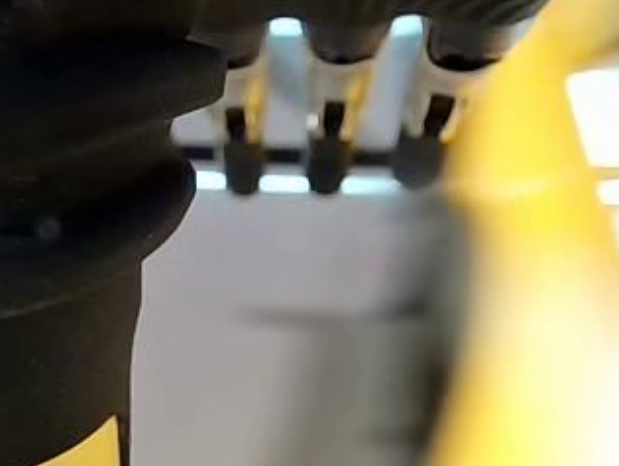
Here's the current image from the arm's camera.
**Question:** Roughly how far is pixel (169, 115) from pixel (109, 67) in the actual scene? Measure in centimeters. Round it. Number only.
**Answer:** 1

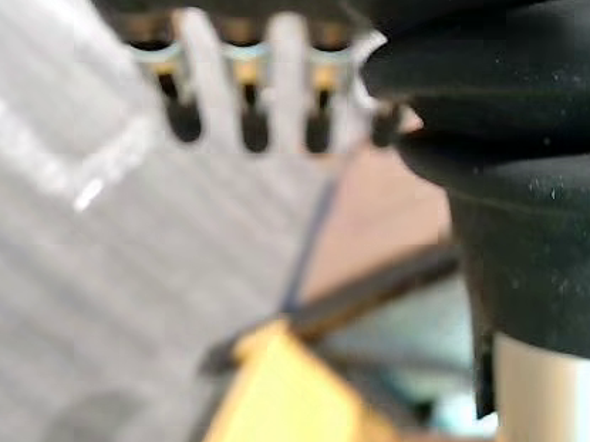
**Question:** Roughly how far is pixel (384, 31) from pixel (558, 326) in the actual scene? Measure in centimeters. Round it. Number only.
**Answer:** 7

